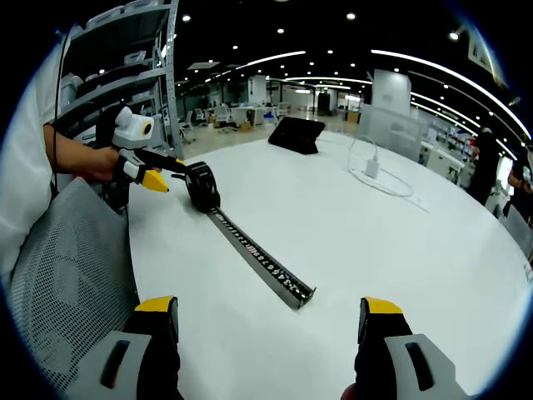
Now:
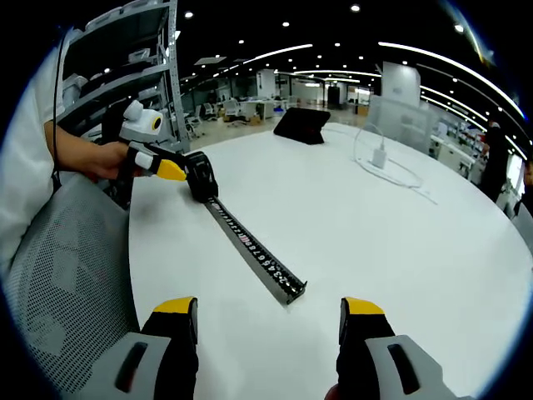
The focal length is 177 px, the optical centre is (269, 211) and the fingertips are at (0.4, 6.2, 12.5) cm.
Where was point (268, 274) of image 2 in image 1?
[278, 282]
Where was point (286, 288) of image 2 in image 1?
[297, 295]
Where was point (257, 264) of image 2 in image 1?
[267, 273]
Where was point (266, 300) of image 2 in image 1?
[277, 306]
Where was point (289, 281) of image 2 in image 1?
[298, 288]
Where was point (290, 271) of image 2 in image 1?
[298, 279]
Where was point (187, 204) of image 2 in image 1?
[189, 214]
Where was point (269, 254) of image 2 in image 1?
[277, 264]
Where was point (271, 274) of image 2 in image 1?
[281, 282]
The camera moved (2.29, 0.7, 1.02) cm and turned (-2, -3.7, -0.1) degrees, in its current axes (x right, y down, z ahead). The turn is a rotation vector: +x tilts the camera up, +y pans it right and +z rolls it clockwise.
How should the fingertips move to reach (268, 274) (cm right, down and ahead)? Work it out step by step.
Same point in image 1: (278, 282)
Lens distortion: small
Without the rotation = (278, 282) rotated by (2, 3.7, 0.1) degrees = (289, 275)
Shift in x = 289 - 268 = 21 px
Pixels from centre = 289 - 269 = 20 px
Depth = (focal length · move right - pixels from centre · move ahead) / shift = (177 · 2.29 - 20 · 1.02) / 21 = (405.33 - 20.4) / 21 = 384.93 / 21 = 18.3 cm
Right of the camera ≈ -0.1 cm
Down from the camera ≈ 6.8 cm
From the fingertips = (right, down, depth) - fingertips = (-0.1, 6.8, 18.3) - (0.4, 6.2, 12.5) = (-0.5, 0.6, 5.8) cm
Between the fingers? no
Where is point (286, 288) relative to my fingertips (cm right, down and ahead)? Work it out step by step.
Same point in image 1: (297, 295)
Lens distortion: small
Without the rotation = (297, 295) rotated by (2, 3.7, 0.1) degrees = (308, 289)
Shift in x = 308 - 286 = 22 px
Pixels from centre = 308 - 269 = 39 px
Depth = (focal length · move right - pixels from centre · move ahead) / shift = (177 · 2.29 - 39 · 1.02) / 22 = (405.33 - 39.78) / 22 = 365.55 / 22 = 16.6 cm
Right of the camera ≈ 1.8 cm
Down from the camera ≈ 7.8 cm
From the fingertips = (right, down, depth) - fingertips = (1.8, 7.8, 16.6) - (0.4, 6.2, 12.5) = (1.4, 1.6, 4.1) cm
Between the fingers? no
